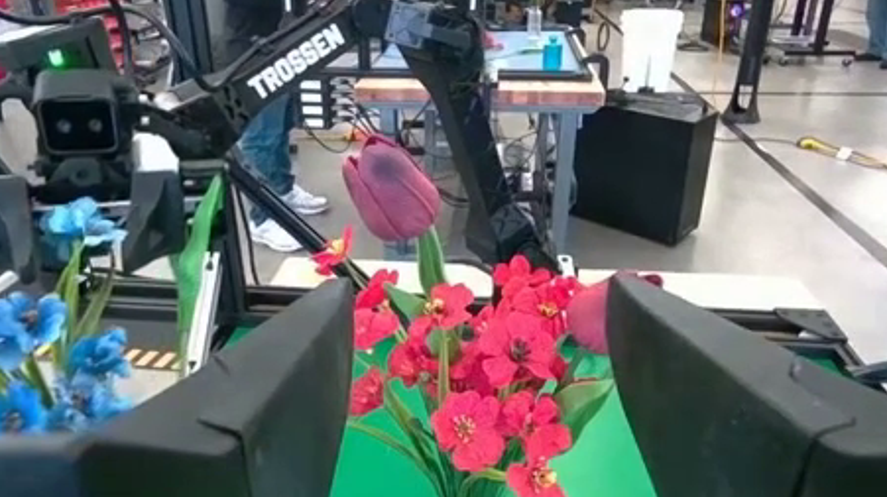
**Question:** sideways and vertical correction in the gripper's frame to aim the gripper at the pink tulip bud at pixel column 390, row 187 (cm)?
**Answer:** Left 2.0 centimeters, then down 2.7 centimeters

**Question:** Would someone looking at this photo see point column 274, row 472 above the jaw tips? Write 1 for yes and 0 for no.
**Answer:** 0

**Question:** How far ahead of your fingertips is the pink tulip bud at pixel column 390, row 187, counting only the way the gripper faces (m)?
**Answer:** 0.146 meters

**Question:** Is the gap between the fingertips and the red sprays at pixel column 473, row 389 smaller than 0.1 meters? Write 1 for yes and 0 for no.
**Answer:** 0

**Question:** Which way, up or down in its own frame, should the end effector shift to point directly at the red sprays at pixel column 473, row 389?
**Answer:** Down

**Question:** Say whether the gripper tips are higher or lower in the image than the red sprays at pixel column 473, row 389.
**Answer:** Higher

